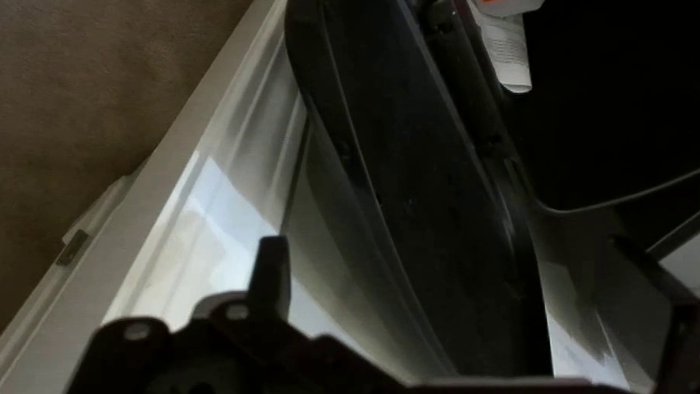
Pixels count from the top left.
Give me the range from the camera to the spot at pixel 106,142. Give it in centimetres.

123.7

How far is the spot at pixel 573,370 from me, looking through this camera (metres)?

0.664

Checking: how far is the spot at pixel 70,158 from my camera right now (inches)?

49.7

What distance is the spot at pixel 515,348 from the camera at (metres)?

0.520

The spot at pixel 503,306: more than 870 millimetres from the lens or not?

No.

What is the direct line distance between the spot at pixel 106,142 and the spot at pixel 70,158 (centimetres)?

10.2

